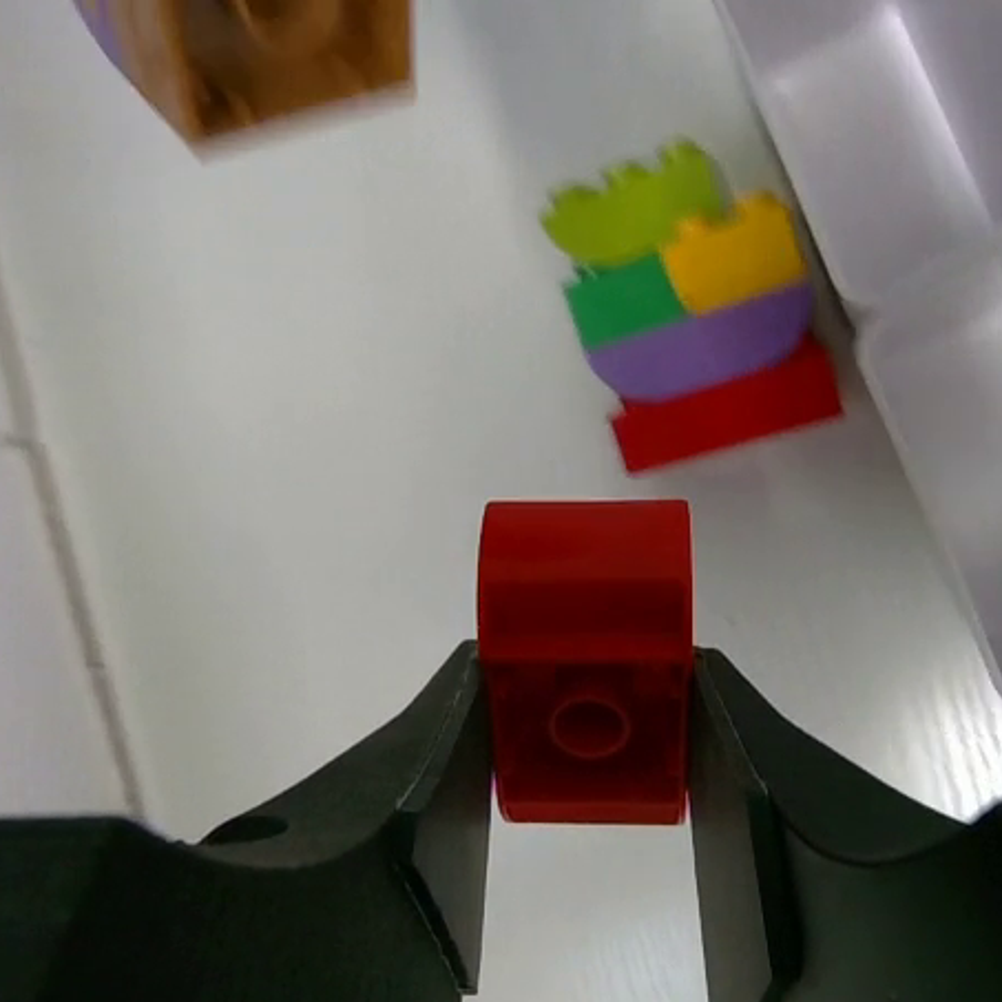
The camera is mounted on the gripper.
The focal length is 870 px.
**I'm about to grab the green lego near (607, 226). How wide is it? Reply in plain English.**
0.024 m wide.

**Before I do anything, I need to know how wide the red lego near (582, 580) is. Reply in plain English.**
About 0.031 m across.

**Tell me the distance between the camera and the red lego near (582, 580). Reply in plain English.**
Somewhere near 0.123 m.

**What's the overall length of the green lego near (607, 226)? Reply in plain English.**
close to 0.046 m

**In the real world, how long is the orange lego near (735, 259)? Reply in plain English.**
Estimated 0.032 m.

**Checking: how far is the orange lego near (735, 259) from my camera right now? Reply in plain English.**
0.215 m or so.

